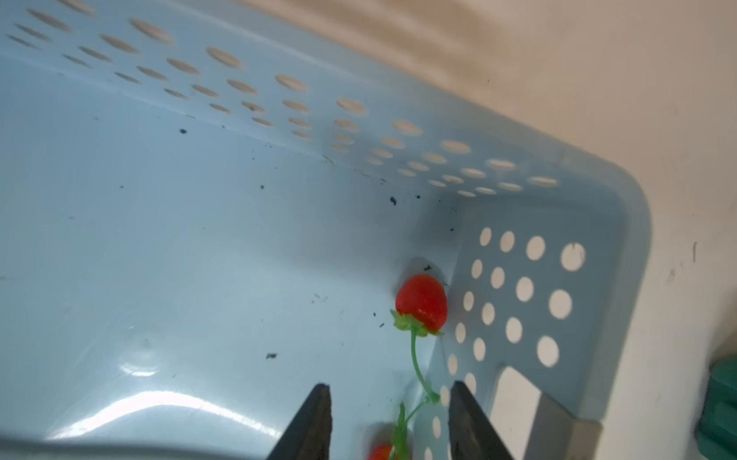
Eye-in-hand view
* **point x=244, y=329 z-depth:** 14 cm
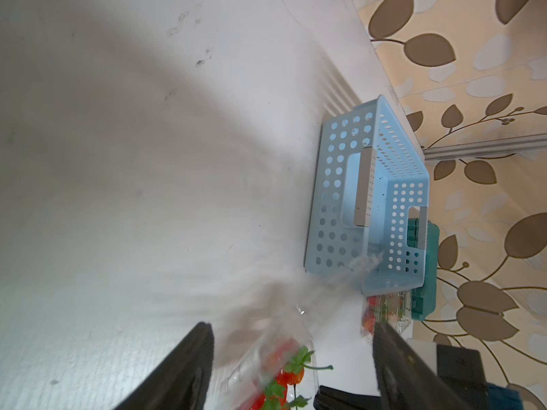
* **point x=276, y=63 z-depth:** 25 cm
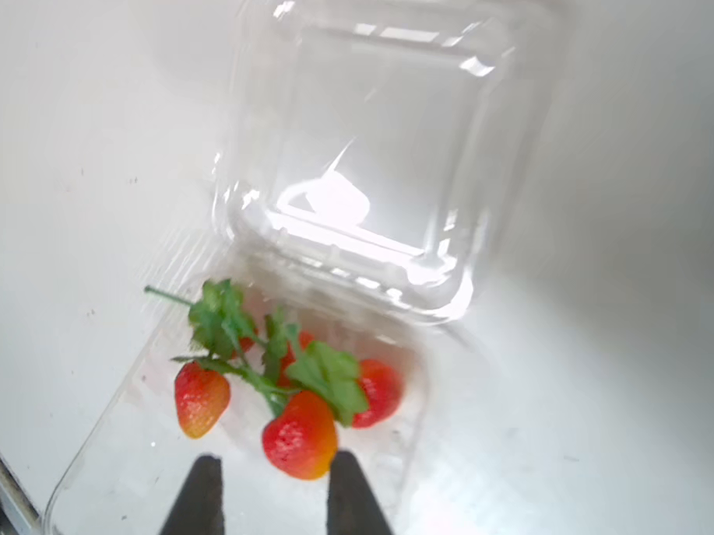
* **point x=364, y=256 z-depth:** 20 cm
